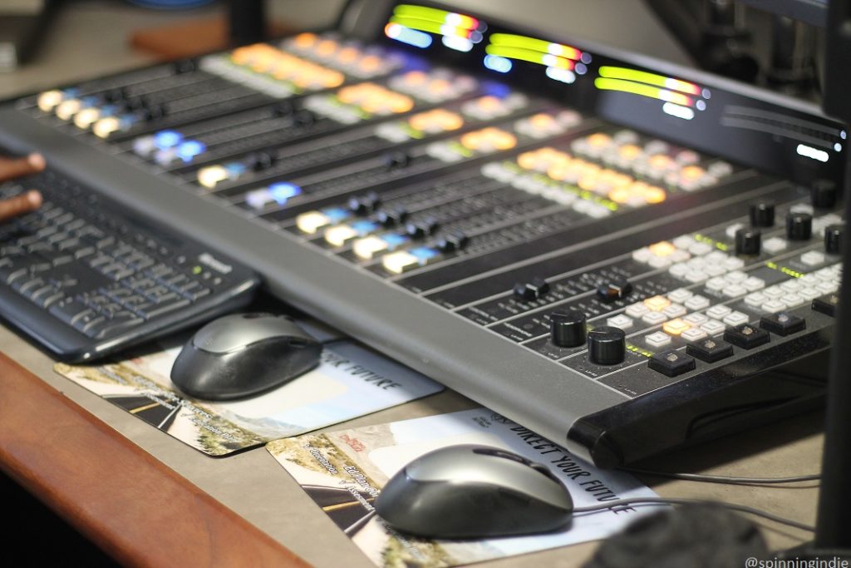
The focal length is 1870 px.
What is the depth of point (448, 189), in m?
1.47
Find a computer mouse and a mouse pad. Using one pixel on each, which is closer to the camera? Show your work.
Computer mouse: pixel (473, 496), depth ≈ 105.8 cm
Mouse pad: pixel (258, 415), depth ≈ 122.3 cm
Comparison: 105.8 < 122.3
Closer to the camera: computer mouse
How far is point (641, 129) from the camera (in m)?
1.55
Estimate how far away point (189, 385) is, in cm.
123.7
